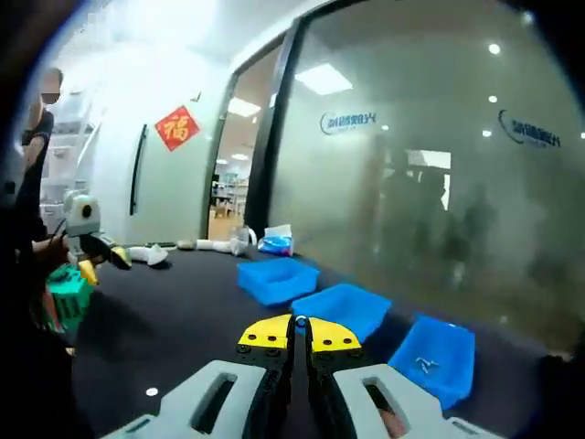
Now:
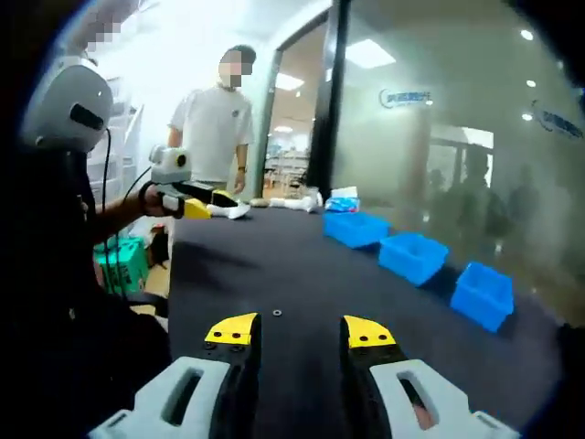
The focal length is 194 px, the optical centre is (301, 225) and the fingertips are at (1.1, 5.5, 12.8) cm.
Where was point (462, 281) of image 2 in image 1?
[405, 349]
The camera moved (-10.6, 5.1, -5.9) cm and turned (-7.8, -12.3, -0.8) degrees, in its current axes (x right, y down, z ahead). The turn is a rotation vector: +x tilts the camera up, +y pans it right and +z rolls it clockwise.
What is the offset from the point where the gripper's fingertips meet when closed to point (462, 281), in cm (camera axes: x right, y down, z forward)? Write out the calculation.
Same point in image 1: (405, 349)
Lens distortion: too large to triangulate
Estimated depth ≈ 21.8 cm
Right of the camera ≈ 25.4 cm
Down from the camera ≈ 8.8 cm
From the fingertips = (right, down, depth) - fingertips = (25.4, 8.8, 21.8) - (1.1, 5.5, 12.8) = (24.3, 3.3, 9.0) cm
Is that point where the fingertips would close? no
